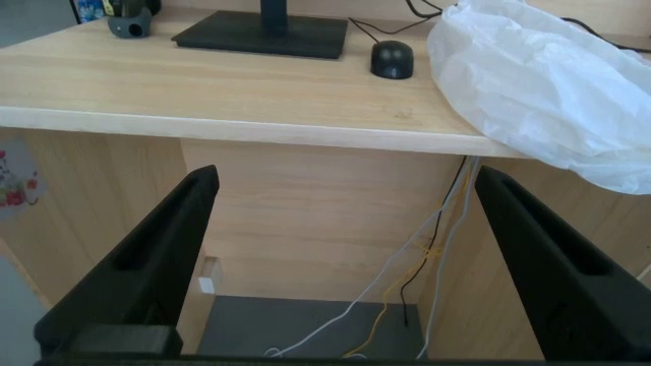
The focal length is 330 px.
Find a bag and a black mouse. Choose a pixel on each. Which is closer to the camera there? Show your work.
Bag: at (543, 85), depth ≈ 23.6 cm
Black mouse: at (392, 56), depth ≈ 38.7 cm
Depths: 23.6 < 38.7
Closer to the camera: bag
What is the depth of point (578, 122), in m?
0.233
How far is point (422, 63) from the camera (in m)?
0.438
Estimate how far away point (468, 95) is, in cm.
28.3
